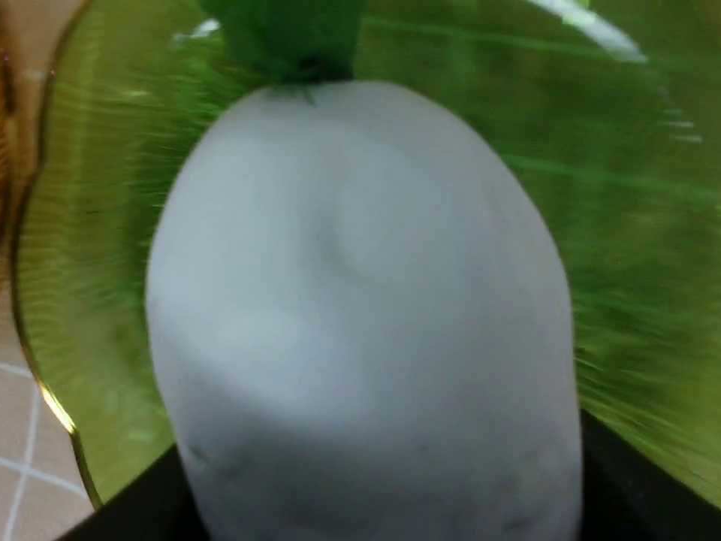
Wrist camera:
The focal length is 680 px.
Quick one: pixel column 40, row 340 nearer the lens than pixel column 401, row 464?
no
